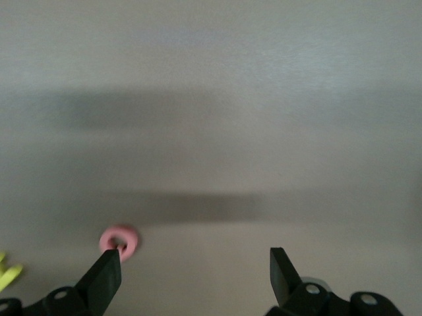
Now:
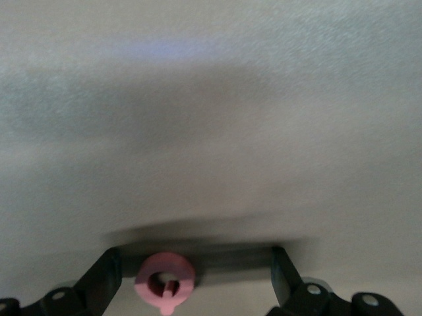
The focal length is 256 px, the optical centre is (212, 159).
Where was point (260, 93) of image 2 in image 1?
[184, 142]
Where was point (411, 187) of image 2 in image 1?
[267, 206]
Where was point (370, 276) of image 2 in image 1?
[244, 258]
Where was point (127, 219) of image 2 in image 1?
[100, 204]
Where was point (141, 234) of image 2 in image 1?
[107, 214]
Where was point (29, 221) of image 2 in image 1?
[39, 197]
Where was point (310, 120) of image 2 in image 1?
[210, 160]
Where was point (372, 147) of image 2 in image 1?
[245, 180]
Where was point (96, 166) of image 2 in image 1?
[87, 169]
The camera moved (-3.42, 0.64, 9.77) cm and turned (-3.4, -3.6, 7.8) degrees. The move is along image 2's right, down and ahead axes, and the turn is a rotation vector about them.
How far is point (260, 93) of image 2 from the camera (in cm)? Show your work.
Same point in image 1: (184, 142)
Lens distortion: small
With the camera's turn undone = (184, 142) rotated by (3.4, 3.6, -7.8) degrees = (197, 130)
Shift in x = 197 - 260 = -63 px
Pixels from centre = 197 - 212 = -15 px
Depth = (focal length * move right - pixels from centre * move ahead) / shift = (256 * (-3.42) - (-15) * 9.77) / (-63) = (-875.52 - (-146.55)) / (-63) = -728.97 / (-63) = 11.6 cm
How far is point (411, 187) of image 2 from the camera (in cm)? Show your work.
Same point in image 1: (267, 206)
Lens distortion: small
With the camera's turn undone = (267, 206) rotated by (3.4, 3.6, -7.8) degrees = (288, 182)
Shift in x = 288 - 411 = -123 px
Pixels from centre = 288 - 212 = 76 px
Depth = (focal length * move right - pixels from centre * move ahead) / shift = (256 * (-3.42) - 76 * 9.77) / (-123) = (-875.52 - 742.52) / (-123) = -1618.04 / (-123) = 13.2 cm
